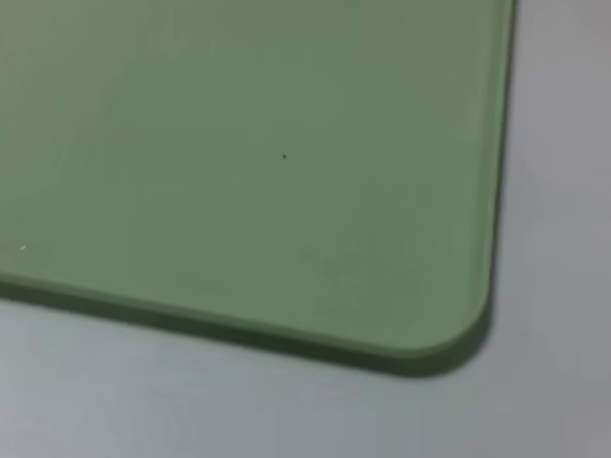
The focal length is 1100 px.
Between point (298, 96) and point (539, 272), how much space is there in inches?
4.69

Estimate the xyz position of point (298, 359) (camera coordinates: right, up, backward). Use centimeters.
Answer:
(-0.2, -4.5, -38.0)

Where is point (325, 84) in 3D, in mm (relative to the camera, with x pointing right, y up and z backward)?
(8, 59, -455)

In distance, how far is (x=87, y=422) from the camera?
0.357m

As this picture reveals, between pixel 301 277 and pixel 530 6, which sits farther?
pixel 530 6

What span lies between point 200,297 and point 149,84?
104 mm

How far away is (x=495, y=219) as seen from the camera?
42.4cm

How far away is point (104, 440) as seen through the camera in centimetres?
35.4

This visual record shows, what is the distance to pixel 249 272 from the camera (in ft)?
1.299

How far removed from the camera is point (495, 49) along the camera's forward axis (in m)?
0.474

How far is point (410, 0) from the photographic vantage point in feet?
1.603

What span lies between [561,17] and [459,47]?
0.177ft

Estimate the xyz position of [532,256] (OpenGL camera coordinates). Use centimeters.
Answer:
(8.5, -1.0, -41.6)

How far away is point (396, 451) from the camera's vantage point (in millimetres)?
363

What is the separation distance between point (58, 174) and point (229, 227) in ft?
0.224

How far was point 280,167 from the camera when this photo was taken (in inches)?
16.79

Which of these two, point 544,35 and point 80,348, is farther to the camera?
point 544,35

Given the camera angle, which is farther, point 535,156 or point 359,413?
point 535,156

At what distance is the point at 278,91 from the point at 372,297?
104mm

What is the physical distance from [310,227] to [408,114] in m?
0.071

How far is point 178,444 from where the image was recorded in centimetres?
35.6
